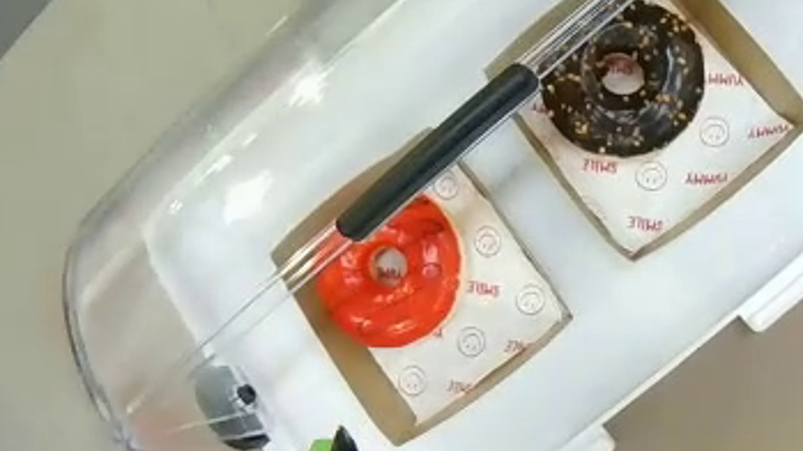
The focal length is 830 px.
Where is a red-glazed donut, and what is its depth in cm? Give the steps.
Location: (387, 291)
Endpoints: (340, 327), (457, 240)
Span in the image = √((457 − 340)² + (327 − 240)²) = 146 px
True span ≈ 8.6 cm
Distance from the camera = focal length × true span / span in the image = 830 × 8.6 / 146 = 48.9 cm
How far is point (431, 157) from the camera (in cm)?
30.4
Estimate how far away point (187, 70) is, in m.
1.587
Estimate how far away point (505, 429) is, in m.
0.477
